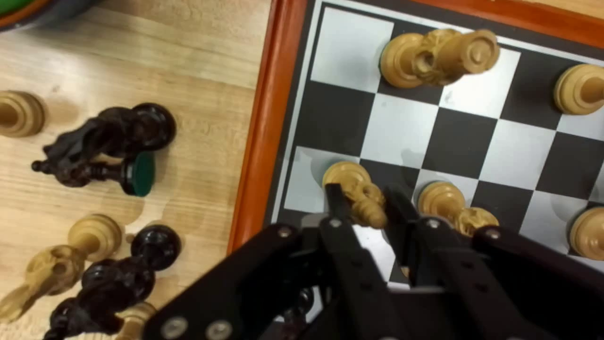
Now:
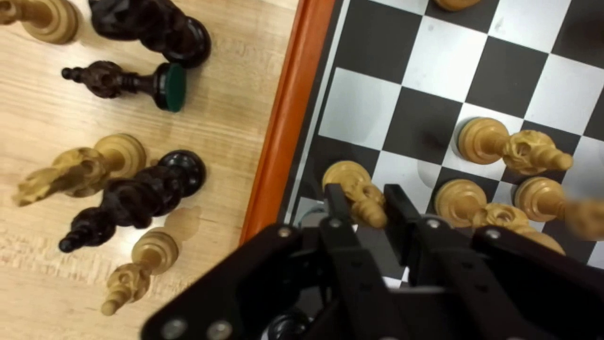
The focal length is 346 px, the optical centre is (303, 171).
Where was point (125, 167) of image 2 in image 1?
[100, 248]
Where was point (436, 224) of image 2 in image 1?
on the gripper
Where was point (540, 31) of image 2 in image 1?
[488, 101]
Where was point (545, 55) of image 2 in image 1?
[494, 120]
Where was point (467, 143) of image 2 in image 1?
[425, 209]
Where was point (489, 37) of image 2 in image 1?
[440, 108]
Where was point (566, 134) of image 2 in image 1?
[519, 190]
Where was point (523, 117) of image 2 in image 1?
[477, 178]
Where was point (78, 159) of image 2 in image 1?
[50, 263]
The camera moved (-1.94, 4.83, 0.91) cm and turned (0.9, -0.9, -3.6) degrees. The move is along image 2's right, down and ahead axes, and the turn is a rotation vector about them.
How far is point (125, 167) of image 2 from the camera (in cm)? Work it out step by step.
Same point in image 1: (100, 248)
Lens distortion: small
With the camera's turn undone = (100, 248) rotated by (-0.9, 0.9, 3.6) degrees = (102, 240)
Shift in y = 240 − 167 = 73 px
Pixels from centre = 240 − 171 = 69 px
Depth = (focal length × move down − pixels from centre × move ahead) ÷ shift = (346 × 4.83 − 69 × 0.91) ÷ 73 = (1671.18 − 62.79) ÷ 73 = 1608.39 ÷ 73 = 22.0 cm
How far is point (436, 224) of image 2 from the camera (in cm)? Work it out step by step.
Same point in image 1: it moves with the camera, so can't triangulate
Estimated depth ≈ 12.6 cm
